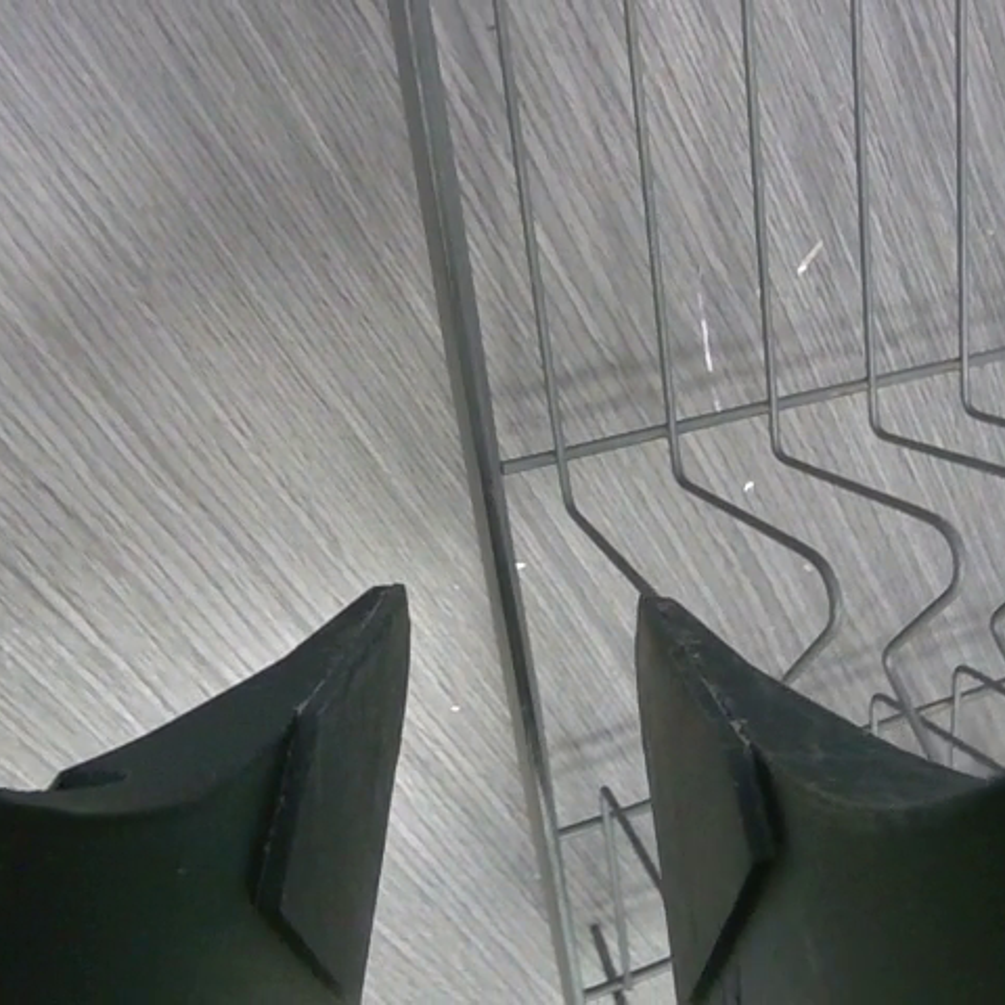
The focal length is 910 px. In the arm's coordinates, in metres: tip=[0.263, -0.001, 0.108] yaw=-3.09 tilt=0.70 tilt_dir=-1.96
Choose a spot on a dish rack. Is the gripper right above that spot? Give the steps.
Dish rack: pixel (999, 120)
Spot straight below the gripper: (395, 490)
Offset right in the image ≈ 0.179 m
Offset up in the image ≈ 0.100 m
Image right, in the arm's axes = (cos(yaw), sin(yaw)) = (cos(-3.09), sin(-3.09)) = (-0.999, -0.052)
Image up, in the arm's axes = (-sin(yaw), cos(yaw)) = (0.052, -0.999)
Move = offset right * image right + offset up * image up = 0.179 * (-0.999, -0.052) + 0.100 * (0.052, -0.999) = (-0.174, -0.109) m
Target = tip + move = (0.263, -0.001) + (-0.174, -0.109) = (0.089, -0.110) m
Length of the move = sqrt((-0.174)^2 + (-0.109)^2) = 0.205 m
Lined up (within 0.02 m)? 0.205 >= 0.02, so no
